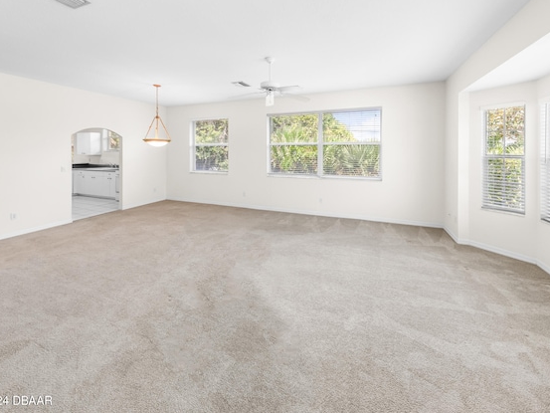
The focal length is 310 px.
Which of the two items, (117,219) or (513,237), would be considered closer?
(513,237)

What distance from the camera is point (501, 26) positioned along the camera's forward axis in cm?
311

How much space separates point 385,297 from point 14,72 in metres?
6.38

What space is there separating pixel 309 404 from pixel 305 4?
10.2 ft

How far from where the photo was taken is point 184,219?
6.47m

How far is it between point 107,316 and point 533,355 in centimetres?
316

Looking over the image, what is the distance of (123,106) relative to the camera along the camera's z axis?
7385 mm

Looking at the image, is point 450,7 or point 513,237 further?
point 513,237

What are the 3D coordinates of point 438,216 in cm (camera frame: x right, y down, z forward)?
(313, 19, 572)

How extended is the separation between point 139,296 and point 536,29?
4.25 metres

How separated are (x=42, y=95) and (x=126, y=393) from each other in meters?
6.01

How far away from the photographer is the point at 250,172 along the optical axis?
765cm

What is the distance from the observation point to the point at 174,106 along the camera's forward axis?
858 cm

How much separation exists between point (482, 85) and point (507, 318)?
3137mm

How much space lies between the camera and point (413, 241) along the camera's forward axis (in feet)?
15.7

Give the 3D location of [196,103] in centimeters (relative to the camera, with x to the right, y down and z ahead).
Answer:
(-199, -265, 798)

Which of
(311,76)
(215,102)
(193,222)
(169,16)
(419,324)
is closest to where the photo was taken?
(419,324)

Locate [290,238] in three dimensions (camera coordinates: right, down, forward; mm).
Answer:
(272, 526, 5065)

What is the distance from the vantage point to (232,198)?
26.3ft

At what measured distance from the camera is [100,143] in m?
10.2

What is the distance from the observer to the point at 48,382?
1.84m

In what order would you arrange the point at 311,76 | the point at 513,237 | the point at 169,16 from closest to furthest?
the point at 169,16 < the point at 513,237 < the point at 311,76
